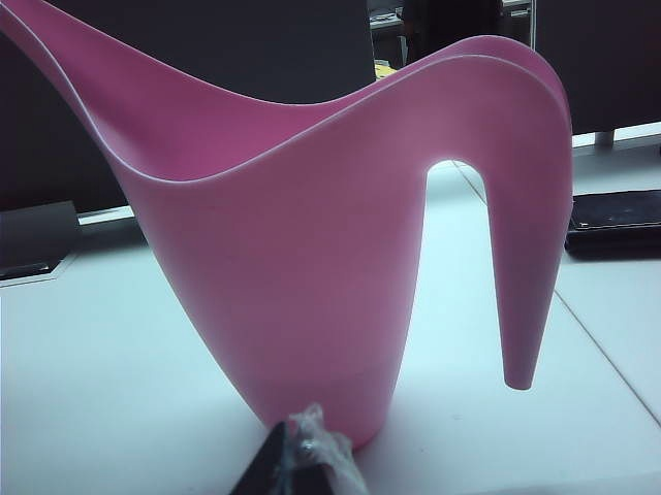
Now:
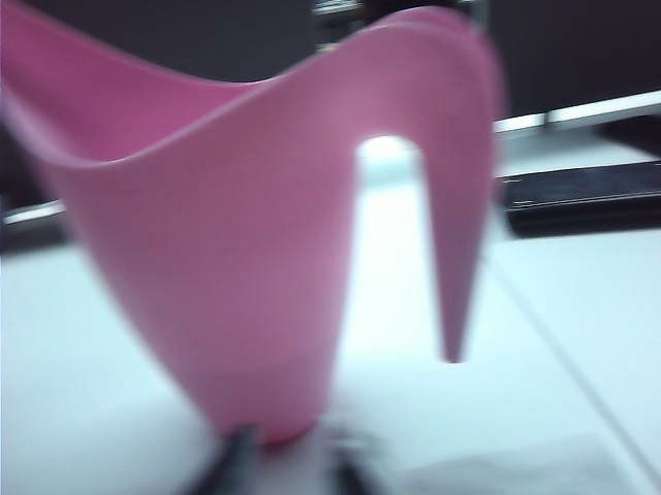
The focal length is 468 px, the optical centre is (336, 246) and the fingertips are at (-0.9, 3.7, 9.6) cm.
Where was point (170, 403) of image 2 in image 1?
[235, 403]
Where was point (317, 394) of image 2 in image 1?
[378, 408]
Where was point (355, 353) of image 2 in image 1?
[413, 368]
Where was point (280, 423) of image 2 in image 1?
[342, 433]
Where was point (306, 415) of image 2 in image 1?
[367, 428]
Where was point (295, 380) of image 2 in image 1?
[361, 392]
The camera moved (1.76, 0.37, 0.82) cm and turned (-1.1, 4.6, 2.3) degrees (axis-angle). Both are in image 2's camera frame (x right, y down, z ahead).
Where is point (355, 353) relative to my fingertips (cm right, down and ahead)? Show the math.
In image 1: (413, 368)
Lens distortion: small
With the camera's turn undone = (413, 368) rotated by (1.1, -4.6, -2.3) degrees = (379, 355)
Shift in x = 379 - 355 = 24 px
Pixels from centre = 379 - 336 = 43 px
Depth = (focal length * move right - pixels from centre * move ahead) / shift = (468 * 1.76 - 43 * 0.82) / 24 = (823.68 - 35.26) / 24 = 788.42 / 24 = 32.9 cm
Right of the camera = (x - centre x) * depth / focal length = (355 - 336) * 32.9 / 468 = 1.3 cm
Down from the camera = (y - centre y) * depth / focal length = (353 - 246) * 32.9 / 468 = 7.5 cm
Offset = (right, down, depth) - fingertips = (1.3, 7.5, 32.9) - (-0.9, 3.7, 9.6) = (2.2, 3.8, 23.3) cm
Between the fingers? no
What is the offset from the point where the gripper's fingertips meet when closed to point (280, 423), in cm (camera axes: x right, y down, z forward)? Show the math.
In image 1: (342, 433)
Lens distortion: small
With the camera's turn undone = (342, 433) rotated by (1.1, -4.6, -2.3) degrees = (312, 423)
Shift in x = 312 - 280 = 32 px
Pixels from centre = 312 - 336 = -24 px
Depth = (focal length * move right - pixels from centre * move ahead) / shift = (468 * 1.76 - (-24) * 0.82) / 32 = (823.68 - (-19.68)) / 32 = 843.36 / 32 = 26.4 cm
Right of the camera = (x - centre x) * depth / focal length = (280 - 336) * 26.4 / 468 = -3.2 cm
Down from the camera = (y - centre y) * depth / focal length = (423 - 246) * 26.4 / 468 = 10.0 cm
Offset = (right, down, depth) - fingertips = (-3.2, 10.0, 26.4) - (-0.9, 3.7, 9.6) = (-2.3, 6.3, 16.8) cm
Between the fingers? no
